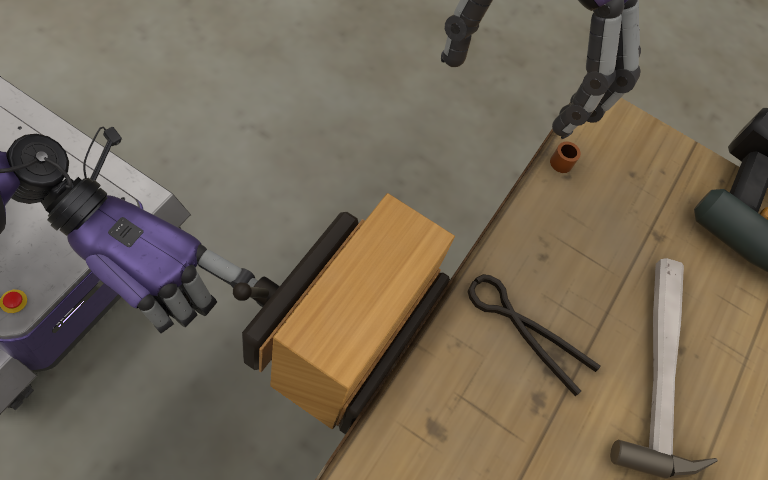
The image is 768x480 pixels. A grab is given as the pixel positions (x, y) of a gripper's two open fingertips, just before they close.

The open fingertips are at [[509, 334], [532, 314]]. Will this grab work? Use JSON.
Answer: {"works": true}

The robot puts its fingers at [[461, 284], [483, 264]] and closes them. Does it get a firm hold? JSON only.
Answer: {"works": false, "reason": "slips"}

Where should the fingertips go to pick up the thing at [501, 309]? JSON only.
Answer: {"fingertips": [[516, 345], [539, 319]]}

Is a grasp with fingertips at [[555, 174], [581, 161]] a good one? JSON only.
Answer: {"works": true}

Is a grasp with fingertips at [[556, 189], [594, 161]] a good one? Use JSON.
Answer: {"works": false, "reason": "slips"}

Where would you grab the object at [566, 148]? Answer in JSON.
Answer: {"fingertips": [[546, 150], [579, 171]]}

